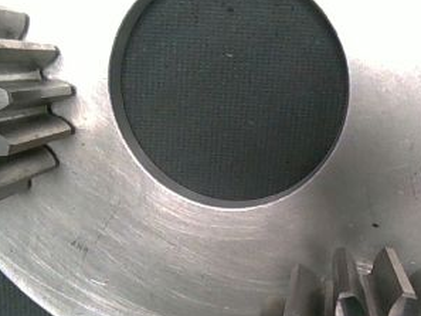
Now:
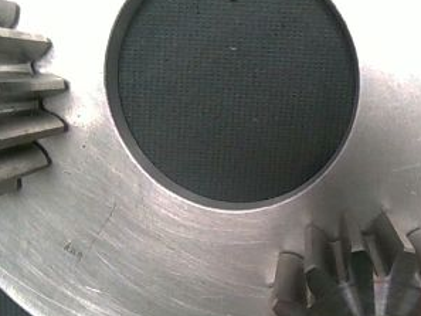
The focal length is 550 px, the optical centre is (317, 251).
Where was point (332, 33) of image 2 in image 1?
[323, 41]
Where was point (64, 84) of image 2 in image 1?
[71, 90]
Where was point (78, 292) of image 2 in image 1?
[84, 285]
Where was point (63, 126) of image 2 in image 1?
[70, 130]
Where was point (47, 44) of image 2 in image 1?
[55, 52]
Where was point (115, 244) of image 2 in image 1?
[119, 240]
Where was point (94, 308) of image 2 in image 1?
[99, 300]
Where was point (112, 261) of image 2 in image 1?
[116, 256]
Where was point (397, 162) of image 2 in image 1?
[385, 163]
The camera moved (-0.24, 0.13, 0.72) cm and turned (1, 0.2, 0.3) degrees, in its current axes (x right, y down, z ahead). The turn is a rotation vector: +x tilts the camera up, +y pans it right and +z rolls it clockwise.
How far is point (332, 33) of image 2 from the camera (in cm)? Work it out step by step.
Same point in image 1: (323, 41)
Lens distortion: small
Without the rotation = (323, 41) rotated by (-1, -0.2, -0.3) degrees = (320, 52)
Parallax in y = 52 - 33 = 19 px
Pixels from centre = 52 - 251 = -199 px
Depth = (focal length * move down - pixels from centre * move ahead) / parallax = (550 * 0.13 - (-199) * 0.72) / 19 = (71.5 - (-143.28)) / 19 = 214.78 / 19 = 11.3 cm
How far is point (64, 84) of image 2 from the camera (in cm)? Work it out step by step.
Same point in image 1: (71, 90)
Lens distortion: small
Without the rotation = (71, 90) rotated by (-1, -0.2, -0.3) degrees = (69, 101)
Parallax in y = 101 - 84 = 17 px
Pixels from centre = 101 - 251 = -150 px
Depth = (focal length * move down - pixels from centre * move ahead) / parallax = (550 * 0.13 - (-150) * 0.72) / 17 = (71.5 - (-108)) / 17 = 179.5 / 17 = 10.6 cm
